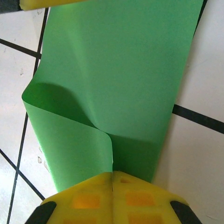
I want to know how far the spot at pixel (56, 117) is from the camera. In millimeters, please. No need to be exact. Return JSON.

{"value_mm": 116}

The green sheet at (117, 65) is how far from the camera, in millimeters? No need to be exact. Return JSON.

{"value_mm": 91}

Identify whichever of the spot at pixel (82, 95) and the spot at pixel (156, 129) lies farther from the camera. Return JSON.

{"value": "spot at pixel (82, 95)"}

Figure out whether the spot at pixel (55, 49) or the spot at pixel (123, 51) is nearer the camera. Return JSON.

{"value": "spot at pixel (123, 51)"}

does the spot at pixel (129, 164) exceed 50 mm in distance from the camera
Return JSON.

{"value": true}

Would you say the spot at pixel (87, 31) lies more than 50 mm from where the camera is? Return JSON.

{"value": true}

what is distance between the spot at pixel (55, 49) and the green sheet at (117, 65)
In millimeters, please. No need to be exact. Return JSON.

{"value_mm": 51}

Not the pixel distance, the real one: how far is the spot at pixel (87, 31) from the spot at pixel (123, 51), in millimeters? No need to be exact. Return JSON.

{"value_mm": 27}

